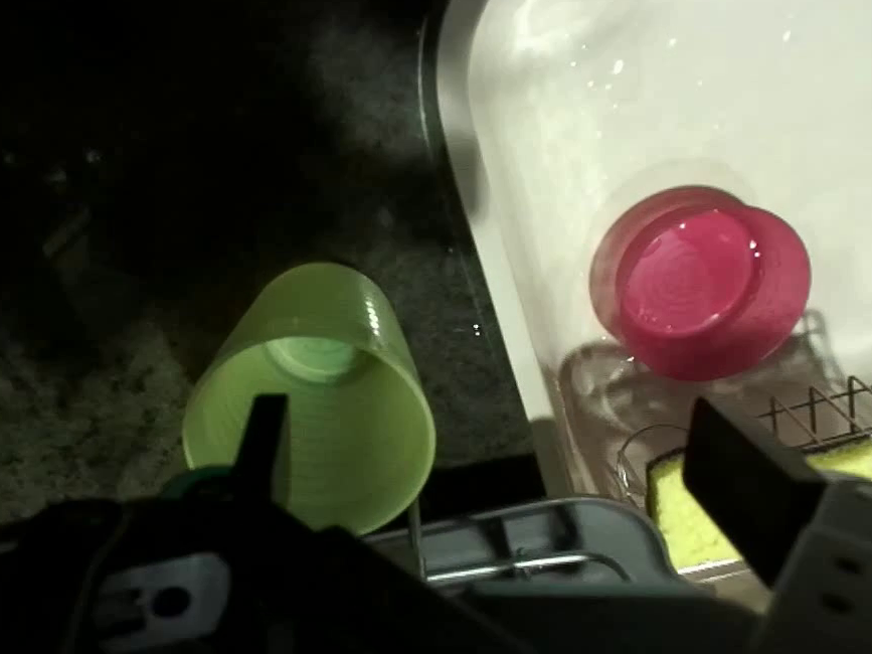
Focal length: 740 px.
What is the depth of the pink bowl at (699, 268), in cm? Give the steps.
Actual size ≈ 13.3 cm
Edges: (630, 209), (772, 352)
Apparent size = √((772 - 630)² + (352 - 209)²) = 202 px
Distance = focal length · actual size / apparent size = 740 · 13.3 / 202 = 48.7 cm
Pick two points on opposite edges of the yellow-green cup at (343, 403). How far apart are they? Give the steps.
Actual size ≈ 7.0 cm
Edges: (224, 344), (434, 448)
Apparent size = √((434 - 224)² + (448 - 344)²) = 234 px
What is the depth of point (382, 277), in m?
0.287
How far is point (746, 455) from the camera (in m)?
0.135
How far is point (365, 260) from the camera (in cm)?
28.4
